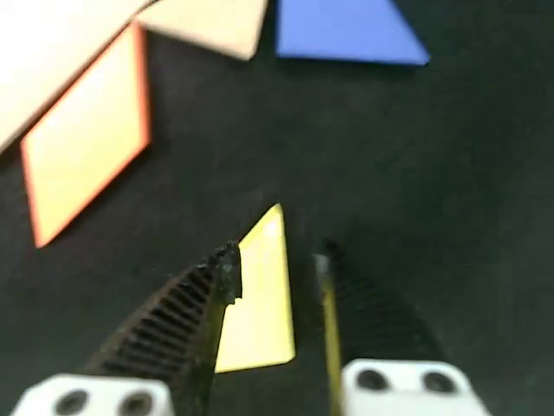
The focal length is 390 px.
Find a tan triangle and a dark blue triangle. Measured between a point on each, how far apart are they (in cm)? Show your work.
Tan triangle: pixel (212, 21), depth ≈ 11.7 cm
Dark blue triangle: pixel (346, 29), depth ≈ 12.3 cm
Offset in the image plane ≈ 4.1 cm
Depth offset = 12.3 − 11.7 = 0.6 cm
Distance = √(offset in the image plane² + depth offset²) = √(4.1² + 0.6²) = 4.1 cm
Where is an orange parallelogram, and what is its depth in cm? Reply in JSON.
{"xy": [82, 159], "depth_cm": 12.3}
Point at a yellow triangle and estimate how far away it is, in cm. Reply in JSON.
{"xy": [260, 299], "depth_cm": 15.8}
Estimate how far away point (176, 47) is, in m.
0.122
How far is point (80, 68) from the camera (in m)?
0.116
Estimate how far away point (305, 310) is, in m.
0.169
